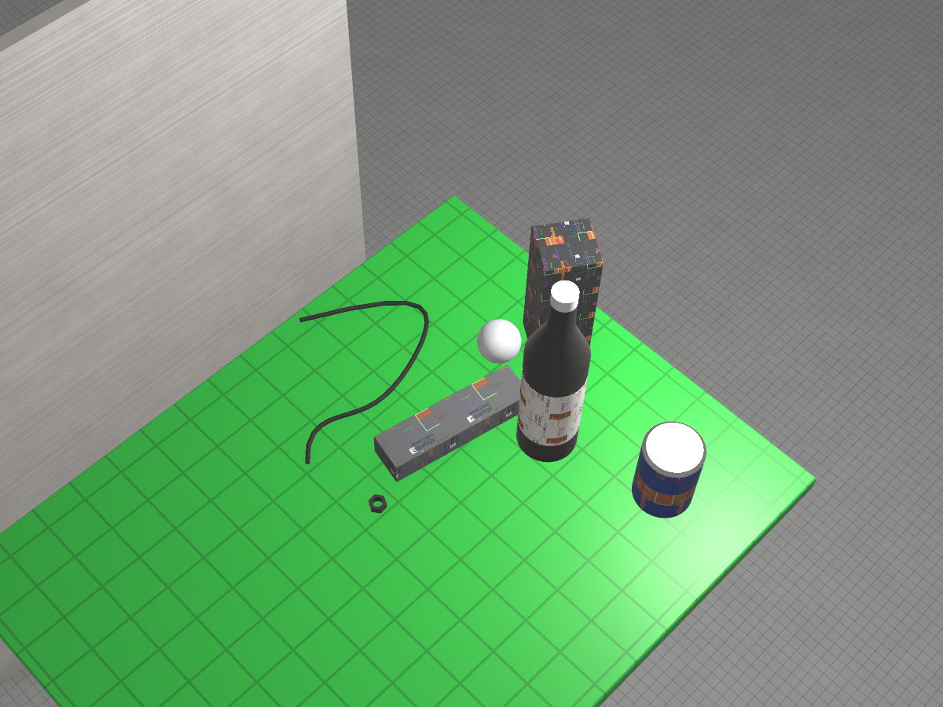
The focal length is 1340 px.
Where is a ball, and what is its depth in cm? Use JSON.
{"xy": [499, 341], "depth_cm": 168.8}
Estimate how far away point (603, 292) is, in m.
2.741
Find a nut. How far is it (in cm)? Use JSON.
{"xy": [377, 499], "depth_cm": 161.3}
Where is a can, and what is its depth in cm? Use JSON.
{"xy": [668, 469], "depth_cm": 152.3}
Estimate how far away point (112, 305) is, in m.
1.843
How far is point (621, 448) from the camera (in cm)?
166.4
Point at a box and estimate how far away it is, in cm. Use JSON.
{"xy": [449, 423], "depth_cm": 163.7}
